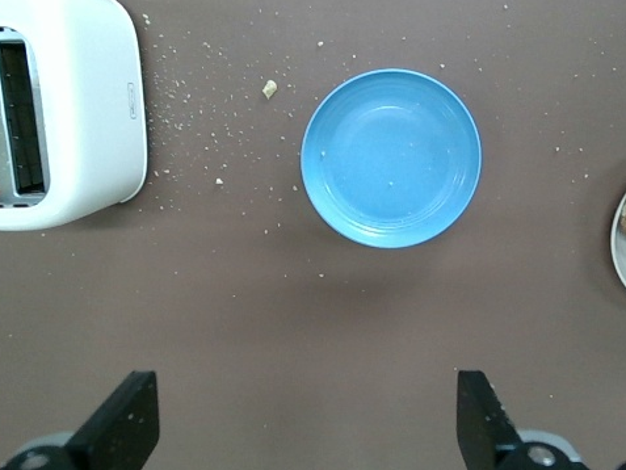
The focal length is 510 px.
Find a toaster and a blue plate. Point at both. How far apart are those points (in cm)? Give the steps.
Toaster: pixel (53, 45), depth ≈ 41.4 cm
Blue plate: pixel (391, 143), depth ≈ 57.4 cm
Gap in the image plane ≈ 30.1 cm
Depth gap = 57.4 - 41.4 = 16.0 cm
Distance = sqrt(gap in the image plane^2 + depth gap^2) = sqrt(30.1^2 + 16.0^2) = 34.1 cm
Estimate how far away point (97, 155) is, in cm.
46.4
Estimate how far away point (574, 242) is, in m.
0.596
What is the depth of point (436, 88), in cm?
54.8
